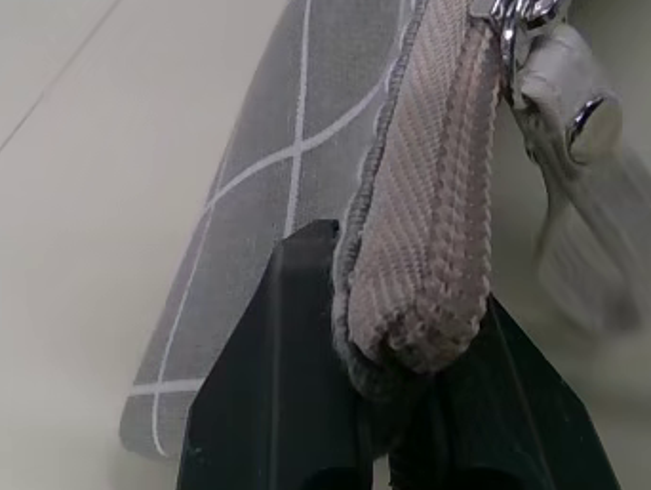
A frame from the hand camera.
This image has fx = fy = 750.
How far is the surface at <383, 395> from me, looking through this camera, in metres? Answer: 0.066 metres
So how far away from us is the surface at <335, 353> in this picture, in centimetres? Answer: 6.6 centimetres
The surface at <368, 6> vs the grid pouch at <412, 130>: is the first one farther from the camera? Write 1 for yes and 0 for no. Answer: 1
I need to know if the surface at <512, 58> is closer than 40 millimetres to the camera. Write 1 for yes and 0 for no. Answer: 0
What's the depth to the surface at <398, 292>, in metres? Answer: 0.063 metres
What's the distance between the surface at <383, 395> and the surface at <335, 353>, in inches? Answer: 0.2 inches
